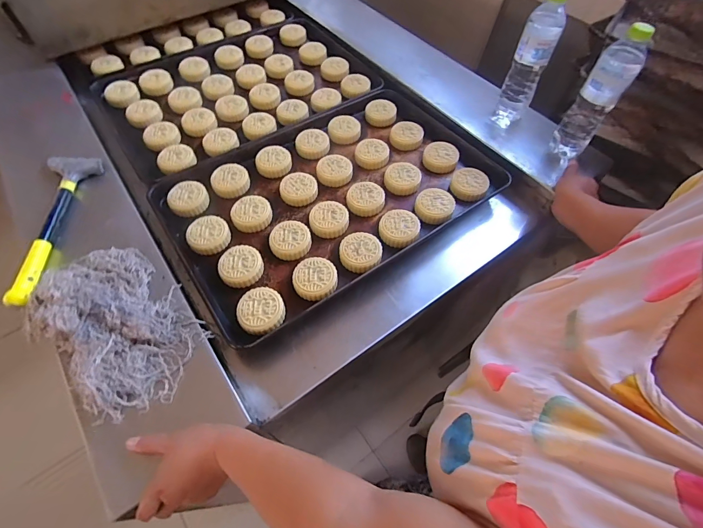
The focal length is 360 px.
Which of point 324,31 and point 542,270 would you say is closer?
point 324,31

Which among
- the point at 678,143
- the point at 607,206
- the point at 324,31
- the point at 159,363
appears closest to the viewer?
the point at 159,363

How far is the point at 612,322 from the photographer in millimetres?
238

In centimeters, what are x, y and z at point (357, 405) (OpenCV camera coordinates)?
(2.2, 49.5, 124.4)

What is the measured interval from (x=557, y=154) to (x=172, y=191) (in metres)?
0.768

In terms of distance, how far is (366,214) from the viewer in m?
0.669

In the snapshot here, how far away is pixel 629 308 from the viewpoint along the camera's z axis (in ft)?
0.773

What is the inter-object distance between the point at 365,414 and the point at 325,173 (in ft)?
2.963

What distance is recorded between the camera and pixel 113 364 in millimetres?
462

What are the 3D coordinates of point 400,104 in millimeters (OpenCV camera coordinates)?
(116, -374, 833)

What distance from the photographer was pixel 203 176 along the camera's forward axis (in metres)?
0.696

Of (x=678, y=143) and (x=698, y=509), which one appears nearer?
(x=698, y=509)

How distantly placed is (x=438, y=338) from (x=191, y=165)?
999 mm

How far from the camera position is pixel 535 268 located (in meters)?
1.104

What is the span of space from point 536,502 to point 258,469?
0.246 metres

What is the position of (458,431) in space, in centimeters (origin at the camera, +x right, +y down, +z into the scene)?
(8.5, 13.3, 28.2)

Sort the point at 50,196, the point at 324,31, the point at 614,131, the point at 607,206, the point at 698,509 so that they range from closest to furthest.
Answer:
the point at 698,509, the point at 607,206, the point at 50,196, the point at 614,131, the point at 324,31

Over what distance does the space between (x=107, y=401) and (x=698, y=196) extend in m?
0.628

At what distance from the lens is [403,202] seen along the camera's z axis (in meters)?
0.692

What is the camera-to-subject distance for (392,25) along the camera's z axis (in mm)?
985

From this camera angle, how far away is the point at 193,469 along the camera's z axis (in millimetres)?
399

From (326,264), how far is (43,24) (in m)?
0.867

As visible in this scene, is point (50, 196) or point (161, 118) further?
point (161, 118)
